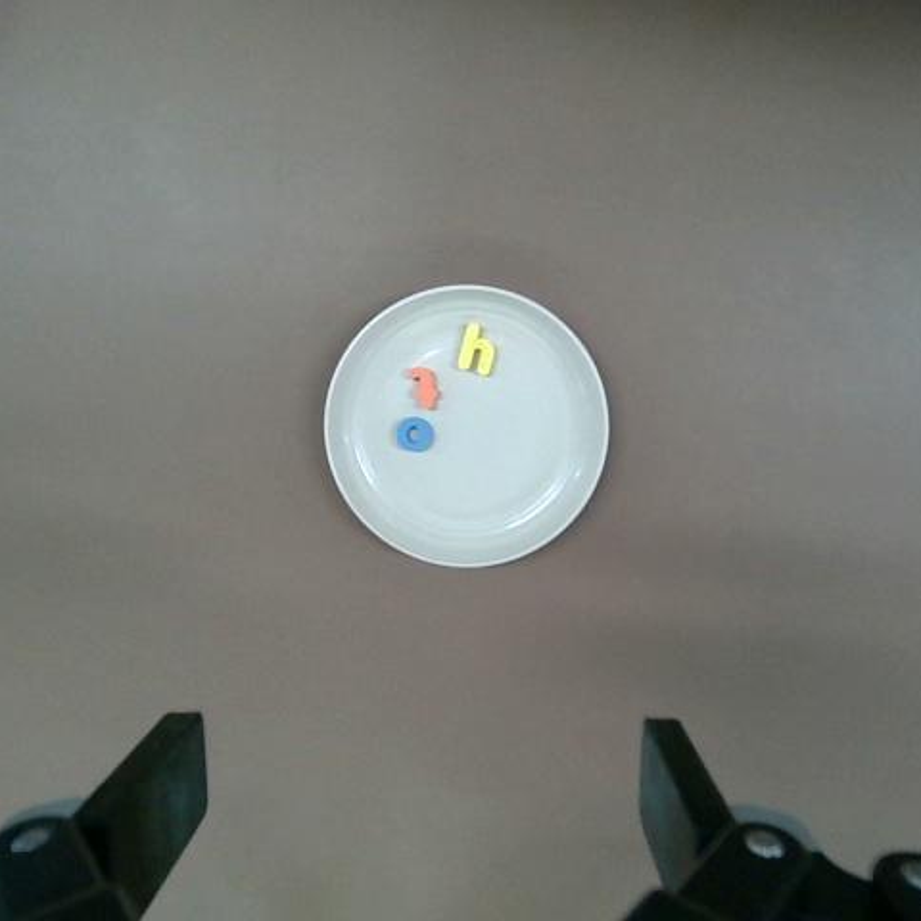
By my estimate, the beige plate seen at 494,490 is 546 mm from the camera.
To grasp the beige plate seen at 494,490, the jaws have to slide right.
